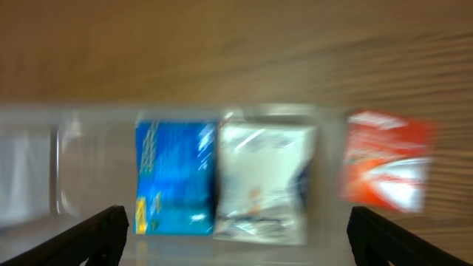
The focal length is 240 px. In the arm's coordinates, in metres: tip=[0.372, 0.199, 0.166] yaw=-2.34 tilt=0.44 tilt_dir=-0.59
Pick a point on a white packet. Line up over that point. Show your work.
White packet: at (264, 150)
Spot straight below the gripper: (246, 171)
Gap right in the image ≈ 0.016 m
Gap up in the image ≈ 0.020 m
Image right, in the arm's axes = (cos(yaw), sin(yaw)) = (cos(-2.34), sin(-2.34)) = (-0.696, -0.718)
Image up, in the arm's axes = (-sin(yaw), cos(yaw)) = (0.718, -0.696)
Move = gap right × image right + gap up × image up = 0.016 × (-0.696, -0.718) + 0.020 × (0.718, -0.696) = (0.003, -0.025) m
Goal = tip + move = (0.372, 0.199) + (0.003, -0.025) = (0.375, 0.174) m
Length of the move = √(0.003² + (-0.025)²) = 0.025 m
Lined up before the move (within 0.02 m)? 0.025 ≥ 0.02, so no
